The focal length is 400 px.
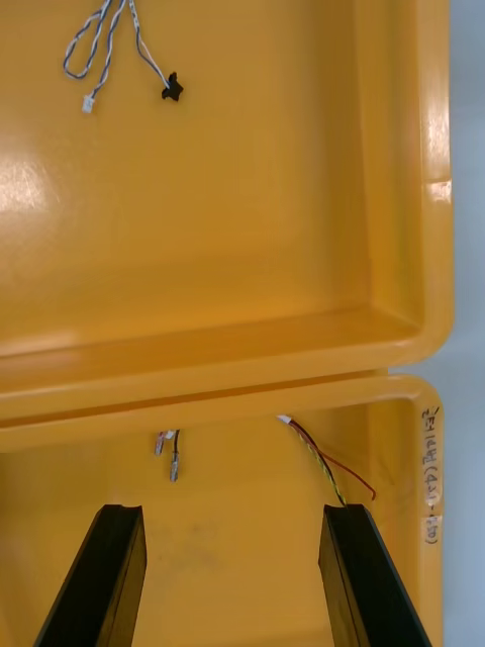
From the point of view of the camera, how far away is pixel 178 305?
10.47 inches

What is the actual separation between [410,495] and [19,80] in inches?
13.30

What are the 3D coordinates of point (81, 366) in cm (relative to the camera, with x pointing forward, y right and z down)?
(23.2, -8.9, 2.5)

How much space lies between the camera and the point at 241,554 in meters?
0.309

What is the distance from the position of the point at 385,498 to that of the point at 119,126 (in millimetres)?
302

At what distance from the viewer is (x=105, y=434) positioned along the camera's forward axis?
0.705 feet

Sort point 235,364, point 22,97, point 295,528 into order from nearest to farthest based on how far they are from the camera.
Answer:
point 235,364 → point 22,97 → point 295,528

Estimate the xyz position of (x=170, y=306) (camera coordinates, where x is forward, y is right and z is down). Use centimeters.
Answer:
(26.6, -4.2, -1.1)

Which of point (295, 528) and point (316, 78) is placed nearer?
point (316, 78)

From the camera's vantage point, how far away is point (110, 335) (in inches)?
10.56

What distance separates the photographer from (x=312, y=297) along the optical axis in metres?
0.269

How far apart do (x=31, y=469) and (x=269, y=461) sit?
17.3 cm

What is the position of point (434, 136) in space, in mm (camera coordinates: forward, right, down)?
(187, 95, -88)

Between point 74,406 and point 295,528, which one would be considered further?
point 295,528

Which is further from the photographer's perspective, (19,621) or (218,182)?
(19,621)

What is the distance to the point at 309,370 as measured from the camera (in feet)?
0.697

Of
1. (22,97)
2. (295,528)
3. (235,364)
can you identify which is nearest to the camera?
(235,364)

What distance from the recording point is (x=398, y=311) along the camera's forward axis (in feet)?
0.769

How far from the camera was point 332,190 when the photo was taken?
25.4 centimetres

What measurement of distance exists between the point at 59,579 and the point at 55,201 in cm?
28.4

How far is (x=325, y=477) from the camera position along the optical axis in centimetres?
29.7

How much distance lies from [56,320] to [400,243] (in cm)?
21.9

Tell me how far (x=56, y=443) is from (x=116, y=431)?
34mm
